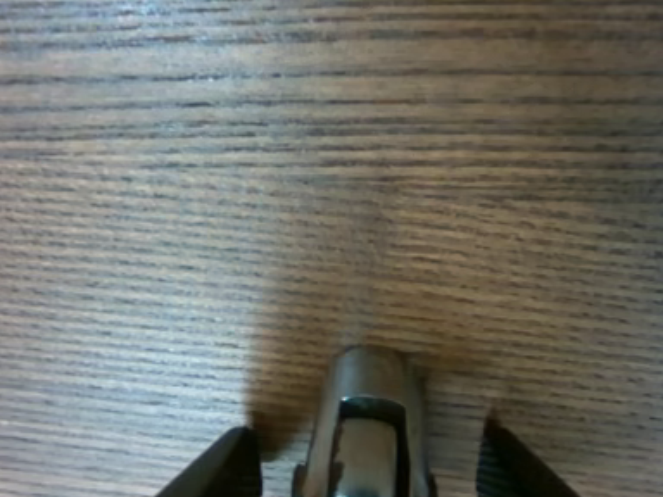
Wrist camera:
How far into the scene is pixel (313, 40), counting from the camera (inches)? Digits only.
3.0
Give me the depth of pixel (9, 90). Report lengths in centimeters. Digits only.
8.4
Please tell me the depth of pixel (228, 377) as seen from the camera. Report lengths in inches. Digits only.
3.8
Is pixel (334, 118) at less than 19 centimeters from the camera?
yes
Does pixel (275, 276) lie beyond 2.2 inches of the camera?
yes
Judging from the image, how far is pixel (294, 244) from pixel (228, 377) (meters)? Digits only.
0.028
